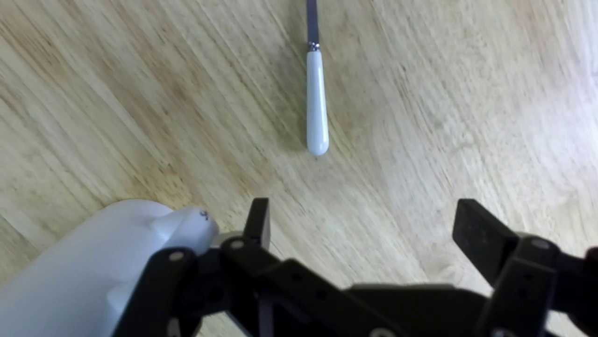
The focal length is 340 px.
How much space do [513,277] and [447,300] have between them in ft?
0.059

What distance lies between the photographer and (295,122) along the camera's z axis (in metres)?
0.212

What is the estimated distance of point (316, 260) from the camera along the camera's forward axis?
24.3 centimetres

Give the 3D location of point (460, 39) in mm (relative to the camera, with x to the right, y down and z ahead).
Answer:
(97, -80, 209)

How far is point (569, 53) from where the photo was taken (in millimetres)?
220

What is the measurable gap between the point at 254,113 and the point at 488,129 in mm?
155

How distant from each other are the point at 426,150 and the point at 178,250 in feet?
0.576

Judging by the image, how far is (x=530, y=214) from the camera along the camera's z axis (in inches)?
9.99

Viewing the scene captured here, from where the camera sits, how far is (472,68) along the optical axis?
0.705 ft

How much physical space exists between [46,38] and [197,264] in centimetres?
16.0

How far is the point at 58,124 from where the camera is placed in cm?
19.6

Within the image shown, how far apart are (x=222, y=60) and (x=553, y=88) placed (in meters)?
0.214

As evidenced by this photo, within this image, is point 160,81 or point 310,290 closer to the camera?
point 310,290

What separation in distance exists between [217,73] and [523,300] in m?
0.176

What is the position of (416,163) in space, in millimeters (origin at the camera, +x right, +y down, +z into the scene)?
(78, -5, 230)

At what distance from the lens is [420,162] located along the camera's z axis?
0.755ft

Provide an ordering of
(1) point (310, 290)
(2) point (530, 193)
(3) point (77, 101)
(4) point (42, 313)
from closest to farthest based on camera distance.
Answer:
(1) point (310, 290)
(4) point (42, 313)
(3) point (77, 101)
(2) point (530, 193)

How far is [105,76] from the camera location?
191 mm

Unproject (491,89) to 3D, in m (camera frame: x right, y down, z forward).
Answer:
(0.123, -0.052, 0.221)

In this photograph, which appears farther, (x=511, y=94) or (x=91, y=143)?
(x=511, y=94)

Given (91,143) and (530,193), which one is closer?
(91,143)

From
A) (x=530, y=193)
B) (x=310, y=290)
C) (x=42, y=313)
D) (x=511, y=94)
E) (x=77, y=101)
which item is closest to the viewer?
(x=310, y=290)

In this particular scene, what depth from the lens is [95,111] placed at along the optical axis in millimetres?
196
